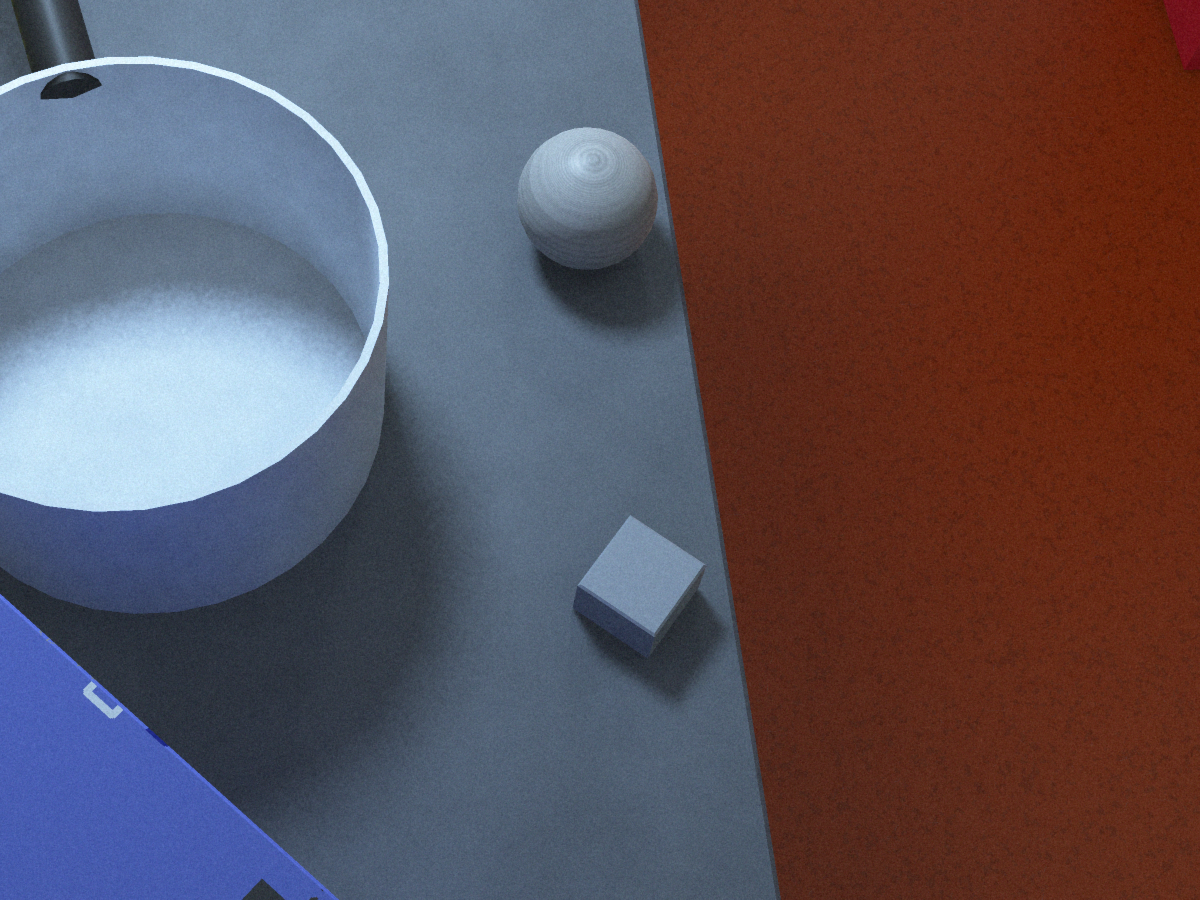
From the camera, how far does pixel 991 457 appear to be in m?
1.684

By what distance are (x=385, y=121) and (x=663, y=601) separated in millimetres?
236

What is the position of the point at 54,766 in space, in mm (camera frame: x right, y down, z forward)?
(-104, 60, 376)

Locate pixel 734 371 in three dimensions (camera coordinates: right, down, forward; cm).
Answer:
(11.6, -6.8, 169.8)

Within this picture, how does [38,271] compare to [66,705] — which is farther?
[38,271]

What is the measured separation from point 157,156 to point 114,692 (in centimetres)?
19.6

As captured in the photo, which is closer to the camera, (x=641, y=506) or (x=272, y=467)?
(x=272, y=467)

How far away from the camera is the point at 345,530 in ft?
2.324

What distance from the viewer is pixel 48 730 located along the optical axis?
37.9cm

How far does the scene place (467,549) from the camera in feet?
2.328

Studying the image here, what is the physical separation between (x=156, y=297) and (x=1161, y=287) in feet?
4.062

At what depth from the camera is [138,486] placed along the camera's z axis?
70.4 cm

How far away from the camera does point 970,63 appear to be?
1.863 meters

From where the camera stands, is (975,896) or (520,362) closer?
(520,362)

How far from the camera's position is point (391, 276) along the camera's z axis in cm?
75.5

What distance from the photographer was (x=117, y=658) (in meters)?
0.680

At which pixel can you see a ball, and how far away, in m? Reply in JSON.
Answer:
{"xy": [587, 198], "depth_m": 0.720}

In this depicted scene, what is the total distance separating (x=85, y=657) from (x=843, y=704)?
980 mm
